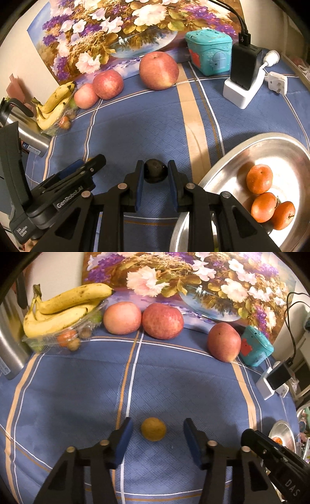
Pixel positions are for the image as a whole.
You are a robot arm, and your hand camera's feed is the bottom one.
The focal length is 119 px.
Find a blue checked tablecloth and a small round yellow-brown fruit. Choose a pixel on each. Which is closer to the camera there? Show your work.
Blue checked tablecloth: at (165, 378), depth ≈ 16.6 cm
Small round yellow-brown fruit: at (153, 428), depth ≈ 11.4 cm
Depths: 11.4 < 16.6
Closer to the camera: small round yellow-brown fruit
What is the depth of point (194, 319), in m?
0.235
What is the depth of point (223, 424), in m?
0.145
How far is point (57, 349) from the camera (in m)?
0.160
